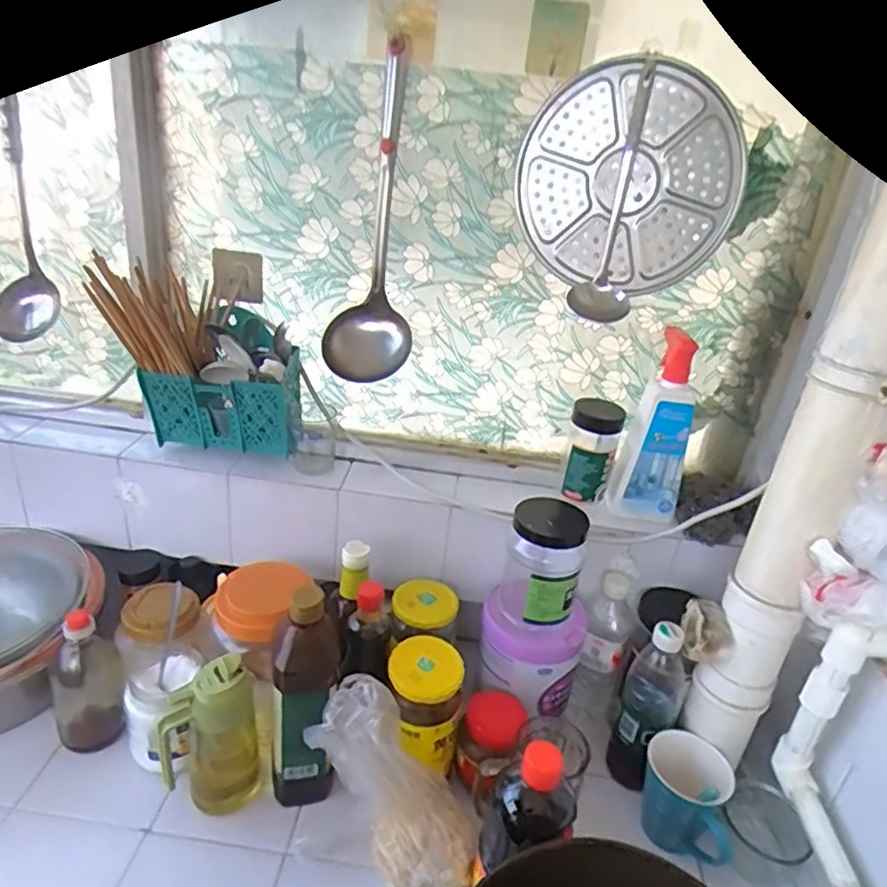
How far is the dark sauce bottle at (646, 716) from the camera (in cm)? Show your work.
Opposite edges: (676, 624), (622, 785)
Physical span ≈ 20.2 cm
Apparent span = √((676 − 622)² + (785 − 624)²) = 170 px
Focal length ≈ 620 px
Depth = focal length × physical span / apparent span = 620 × 20.2 / 170 = 73.7 cm
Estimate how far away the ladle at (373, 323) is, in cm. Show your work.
Opposite edges: (388, 41), (386, 378)
Physical span ≈ 38.4 cm
Apparent span = √((388 − 386)² + (378 − 41)²) = 337 px
Depth = focal length × physical span / apparent span = 620 × 38.4 / 337 = 70.6 cm
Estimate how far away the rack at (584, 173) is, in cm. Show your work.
Opposite edges: (630, 55), (630, 297)
Physical span ≈ 27.4 cm
Apparent span = 297 − 55 = 242 px
Depth = focal length × physical span / apparent span = 620 × 27.4 / 242 = 70.2 cm
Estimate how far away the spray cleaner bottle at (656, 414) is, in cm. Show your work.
Opposite edges: (678, 327), (636, 518)
Physical span ≈ 24.6 cm
Apparent span = √((678 − 636)² + (518 − 327)²) = 196 px
Depth = focal length × physical span / apparent span = 620 × 24.6 / 196 = 77.8 cm
